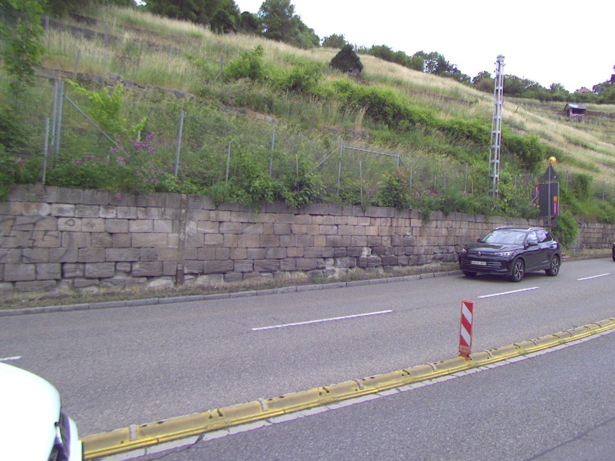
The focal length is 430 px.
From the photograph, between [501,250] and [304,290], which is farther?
[501,250]

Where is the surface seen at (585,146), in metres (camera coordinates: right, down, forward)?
(33.23, -9.70, 49.54)

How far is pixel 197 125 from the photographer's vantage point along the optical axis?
1155cm

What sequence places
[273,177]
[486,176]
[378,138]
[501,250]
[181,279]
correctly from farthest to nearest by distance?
[378,138]
[486,176]
[501,250]
[273,177]
[181,279]

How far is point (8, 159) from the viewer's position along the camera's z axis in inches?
346

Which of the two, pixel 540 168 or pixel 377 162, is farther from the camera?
pixel 540 168

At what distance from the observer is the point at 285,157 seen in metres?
12.1

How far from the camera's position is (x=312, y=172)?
528 inches

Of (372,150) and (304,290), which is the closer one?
(304,290)

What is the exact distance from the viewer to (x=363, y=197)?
1261 cm

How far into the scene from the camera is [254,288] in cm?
1025

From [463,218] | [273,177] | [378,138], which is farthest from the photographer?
[378,138]

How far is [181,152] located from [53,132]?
301cm

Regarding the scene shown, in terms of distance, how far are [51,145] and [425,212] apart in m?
10.7

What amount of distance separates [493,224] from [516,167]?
9.68 metres

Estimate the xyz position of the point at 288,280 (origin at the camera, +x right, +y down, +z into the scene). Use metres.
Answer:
(-0.47, 1.23, 11.04)

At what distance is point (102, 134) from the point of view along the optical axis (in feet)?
32.8

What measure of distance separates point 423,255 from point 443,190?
100 inches

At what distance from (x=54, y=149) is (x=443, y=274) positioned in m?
11.1

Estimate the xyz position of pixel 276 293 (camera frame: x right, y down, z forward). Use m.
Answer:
(-0.73, 1.41, 10.08)

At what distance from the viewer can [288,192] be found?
11425mm

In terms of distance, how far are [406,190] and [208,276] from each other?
7094mm

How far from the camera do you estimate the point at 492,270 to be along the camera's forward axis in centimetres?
1497
